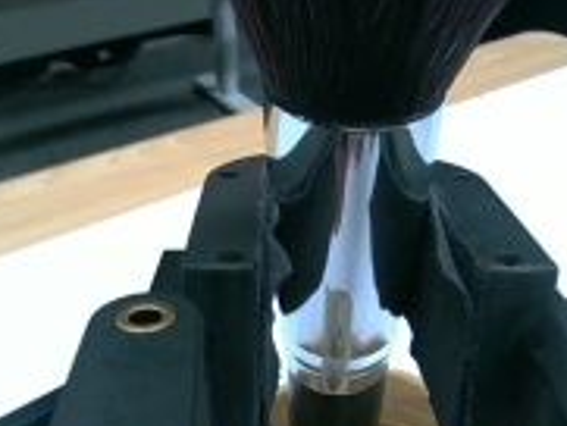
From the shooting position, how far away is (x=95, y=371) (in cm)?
6.7

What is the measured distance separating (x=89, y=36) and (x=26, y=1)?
17.2 centimetres

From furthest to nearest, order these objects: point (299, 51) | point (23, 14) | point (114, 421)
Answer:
point (23, 14) > point (299, 51) > point (114, 421)

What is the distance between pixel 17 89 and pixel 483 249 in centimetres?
206.7

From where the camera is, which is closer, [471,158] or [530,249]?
[530,249]

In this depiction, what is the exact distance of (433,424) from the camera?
15.7 centimetres

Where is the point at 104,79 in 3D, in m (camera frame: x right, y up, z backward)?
(-0.526, 0.391, -2.036)

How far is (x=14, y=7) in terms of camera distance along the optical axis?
1.582 metres

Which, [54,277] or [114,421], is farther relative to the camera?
[54,277]

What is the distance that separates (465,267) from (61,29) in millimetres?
1736

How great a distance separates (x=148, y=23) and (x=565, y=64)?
1.391 meters

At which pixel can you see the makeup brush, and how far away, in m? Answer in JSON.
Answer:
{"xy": [349, 104], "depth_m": 0.084}

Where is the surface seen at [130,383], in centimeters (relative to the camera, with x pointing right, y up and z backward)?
(-1.5, -1.7, -6.5)

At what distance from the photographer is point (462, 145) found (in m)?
0.424

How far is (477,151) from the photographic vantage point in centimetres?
41.9

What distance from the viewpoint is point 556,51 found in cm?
59.4

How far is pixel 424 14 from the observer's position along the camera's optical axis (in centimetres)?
7.6

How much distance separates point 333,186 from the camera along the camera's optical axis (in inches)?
3.56
